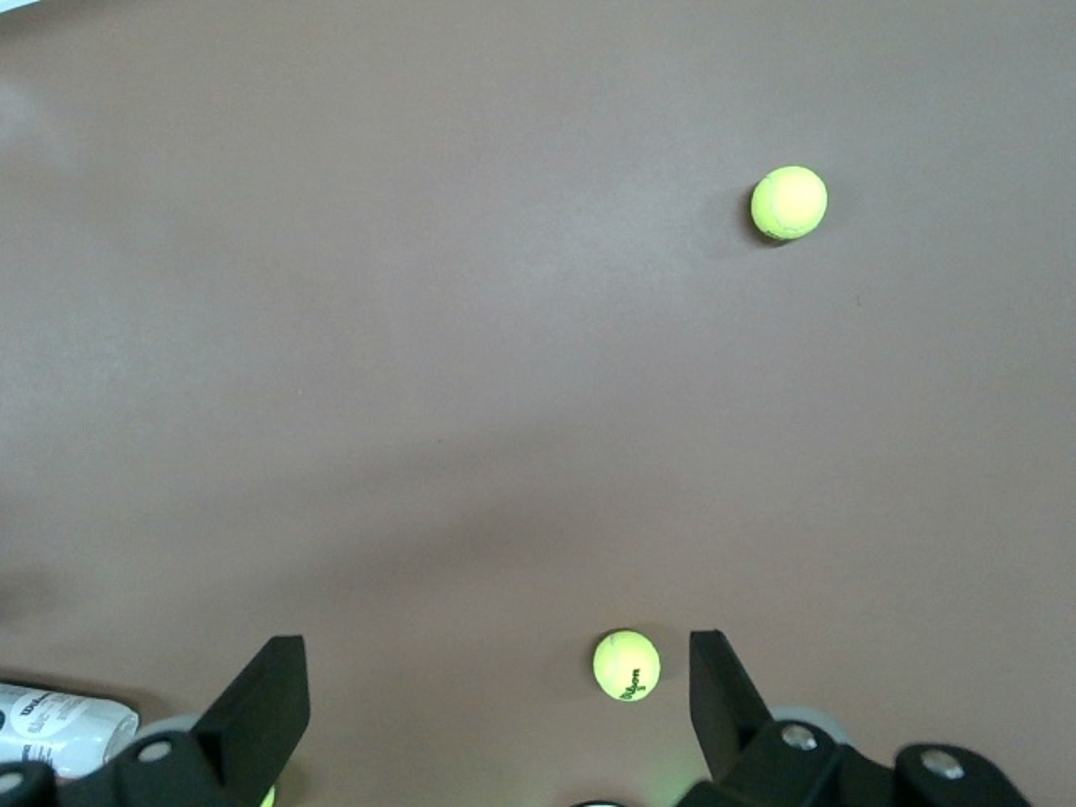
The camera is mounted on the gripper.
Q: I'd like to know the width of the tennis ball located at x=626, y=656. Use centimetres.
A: Approx. 6.6 cm.
